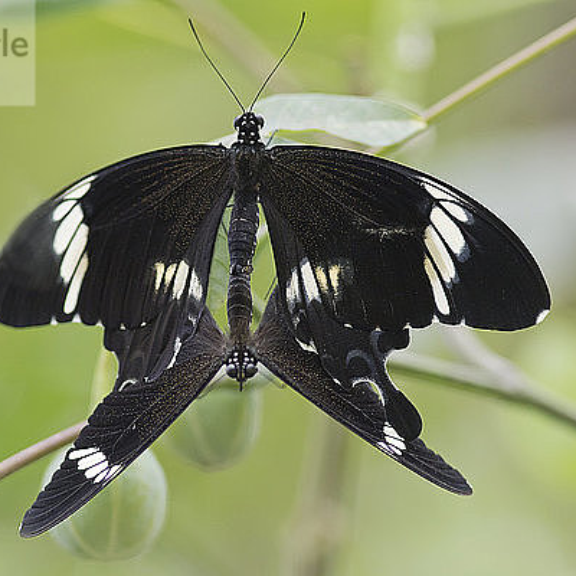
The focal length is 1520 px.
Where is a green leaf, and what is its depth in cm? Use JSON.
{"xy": [340, 118], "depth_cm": 28.4}
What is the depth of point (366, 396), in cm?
26.3
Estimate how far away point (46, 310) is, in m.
0.273
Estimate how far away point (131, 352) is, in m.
0.276
